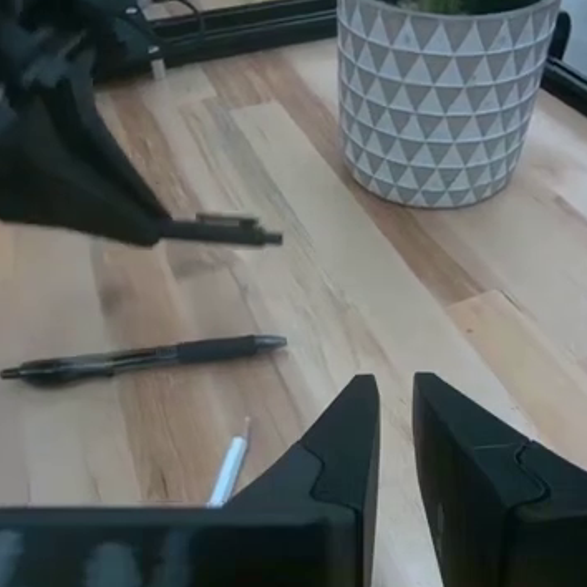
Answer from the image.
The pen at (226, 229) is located 173 millimeters from the end effector's fingertips.
